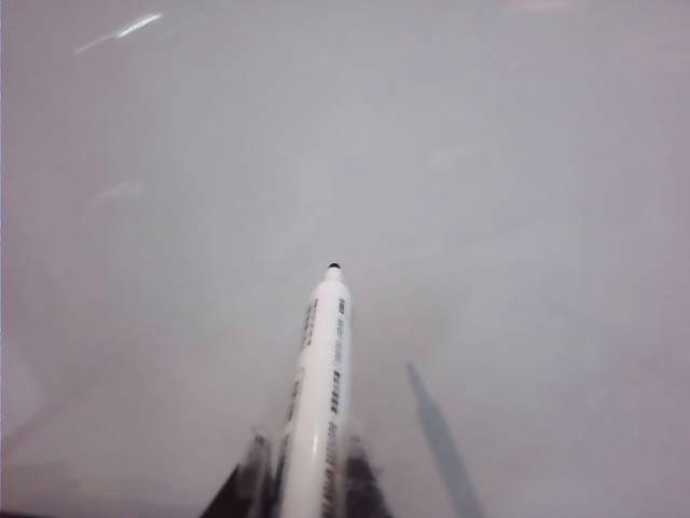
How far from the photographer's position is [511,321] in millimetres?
257

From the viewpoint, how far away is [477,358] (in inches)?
10.35

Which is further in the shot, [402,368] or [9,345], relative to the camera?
[9,345]

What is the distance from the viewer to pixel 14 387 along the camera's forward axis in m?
0.351

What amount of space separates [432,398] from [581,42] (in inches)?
8.11

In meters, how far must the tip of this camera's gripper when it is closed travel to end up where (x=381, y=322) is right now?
0.185

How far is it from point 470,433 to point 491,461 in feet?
0.066

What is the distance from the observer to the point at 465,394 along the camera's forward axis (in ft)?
0.884

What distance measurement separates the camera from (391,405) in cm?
28.7

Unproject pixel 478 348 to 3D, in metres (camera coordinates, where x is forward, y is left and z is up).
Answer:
(0.262, -0.068, -0.048)

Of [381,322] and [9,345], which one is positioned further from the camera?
[9,345]

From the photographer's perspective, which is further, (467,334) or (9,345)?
(9,345)

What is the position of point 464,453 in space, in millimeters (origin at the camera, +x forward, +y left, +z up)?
(283, -65, -113)

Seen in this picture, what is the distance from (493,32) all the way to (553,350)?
0.566 ft

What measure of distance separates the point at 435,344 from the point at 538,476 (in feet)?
0.306

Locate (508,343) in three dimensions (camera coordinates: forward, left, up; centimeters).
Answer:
(25.7, -8.2, -4.5)

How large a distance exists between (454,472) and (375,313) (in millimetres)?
104

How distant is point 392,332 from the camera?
27.7cm

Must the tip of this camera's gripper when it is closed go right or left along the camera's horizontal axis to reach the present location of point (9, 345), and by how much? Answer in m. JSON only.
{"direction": "left", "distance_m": 0.239}

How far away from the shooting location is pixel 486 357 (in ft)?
0.857

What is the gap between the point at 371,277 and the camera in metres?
0.281

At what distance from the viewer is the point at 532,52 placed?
0.867ft

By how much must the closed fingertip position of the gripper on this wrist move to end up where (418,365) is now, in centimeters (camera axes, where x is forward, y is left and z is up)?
(17.8, -4.7, -2.3)

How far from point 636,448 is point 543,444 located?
44 mm
